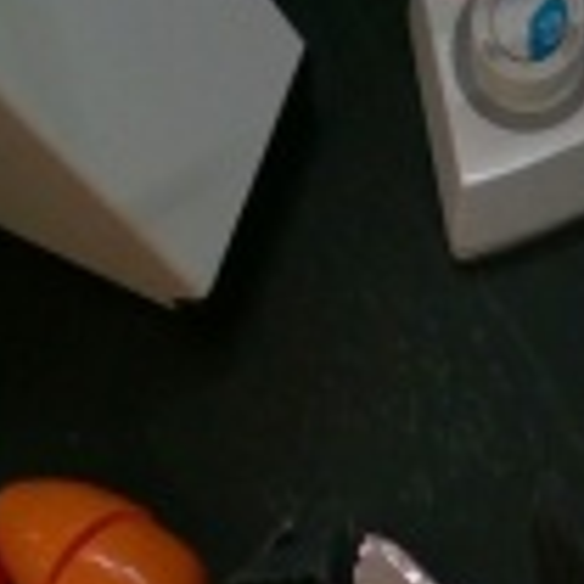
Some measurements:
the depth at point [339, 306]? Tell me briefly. The range from the camera to point [339, 306] is 28.9 centimetres.
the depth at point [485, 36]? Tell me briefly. The range from the camera to point [485, 36] is 27.0 centimetres.
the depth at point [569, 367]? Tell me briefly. The range from the camera to point [569, 367] is 26.4 centimetres.
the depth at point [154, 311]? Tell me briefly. The range from the camera to point [154, 311] is 30.5 centimetres.
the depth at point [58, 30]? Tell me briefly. The range from the camera to point [58, 30] is 24.7 centimetres.
